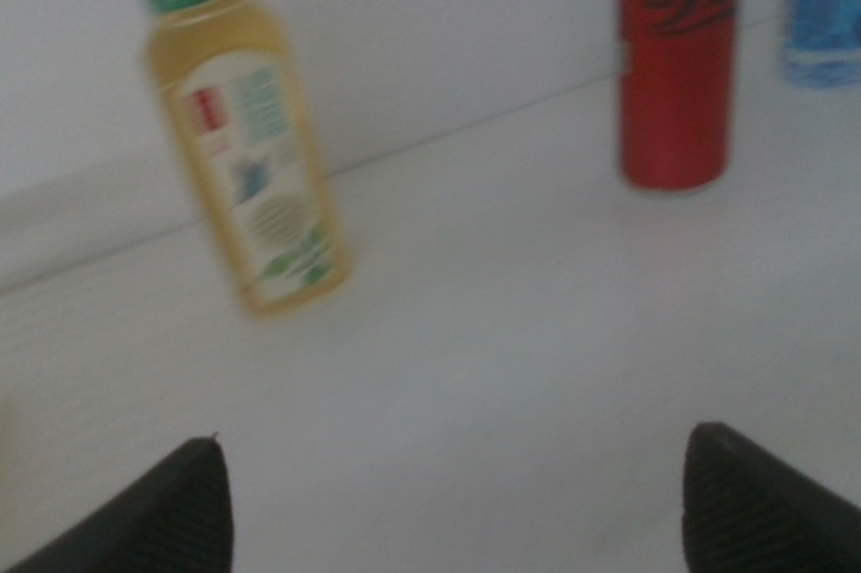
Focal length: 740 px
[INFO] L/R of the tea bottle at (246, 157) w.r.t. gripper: left
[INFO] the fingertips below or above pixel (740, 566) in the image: above
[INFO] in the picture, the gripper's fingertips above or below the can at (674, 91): below
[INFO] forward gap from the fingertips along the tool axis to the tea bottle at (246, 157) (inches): 9.3
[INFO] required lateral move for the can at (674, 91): right
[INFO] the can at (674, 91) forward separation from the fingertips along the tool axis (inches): 10.1
